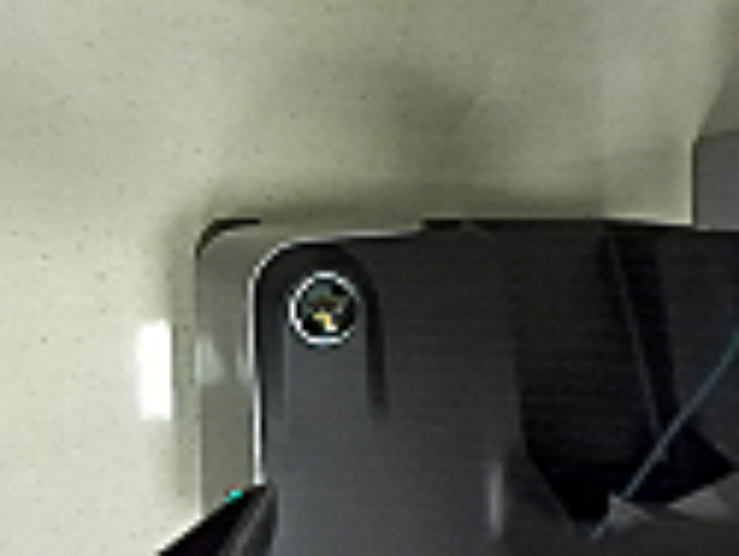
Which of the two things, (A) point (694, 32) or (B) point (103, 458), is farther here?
(A) point (694, 32)

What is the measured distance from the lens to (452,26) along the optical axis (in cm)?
78.3

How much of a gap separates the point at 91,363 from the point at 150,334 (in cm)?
7.0

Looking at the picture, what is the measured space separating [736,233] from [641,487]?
0.978ft

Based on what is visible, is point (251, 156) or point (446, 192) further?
point (446, 192)

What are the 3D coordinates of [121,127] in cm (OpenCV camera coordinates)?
(-28.5, -17.3, 60.4)

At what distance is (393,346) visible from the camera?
0.419m

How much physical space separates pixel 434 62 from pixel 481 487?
58.5 centimetres

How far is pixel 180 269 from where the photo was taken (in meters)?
0.629

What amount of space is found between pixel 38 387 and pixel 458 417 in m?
0.459

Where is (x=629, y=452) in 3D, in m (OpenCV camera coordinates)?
(0.254, 0.171, 0.534)

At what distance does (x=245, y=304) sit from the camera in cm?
38.5

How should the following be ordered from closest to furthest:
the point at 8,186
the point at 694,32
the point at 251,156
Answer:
1. the point at 8,186
2. the point at 251,156
3. the point at 694,32

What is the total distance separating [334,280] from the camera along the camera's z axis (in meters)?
0.389

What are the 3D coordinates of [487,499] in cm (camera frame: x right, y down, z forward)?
(9.3, 17.6, 42.9)

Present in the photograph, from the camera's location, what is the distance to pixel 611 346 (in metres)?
0.554

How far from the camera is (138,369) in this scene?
0.614 metres

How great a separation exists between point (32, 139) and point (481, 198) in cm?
58.4

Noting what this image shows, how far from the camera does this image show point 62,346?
0.585 m

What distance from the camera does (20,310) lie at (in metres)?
0.570

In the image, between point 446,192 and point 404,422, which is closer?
point 404,422

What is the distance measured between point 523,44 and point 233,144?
485mm

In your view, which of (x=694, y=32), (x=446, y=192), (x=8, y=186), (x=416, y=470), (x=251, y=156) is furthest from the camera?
(x=694, y=32)
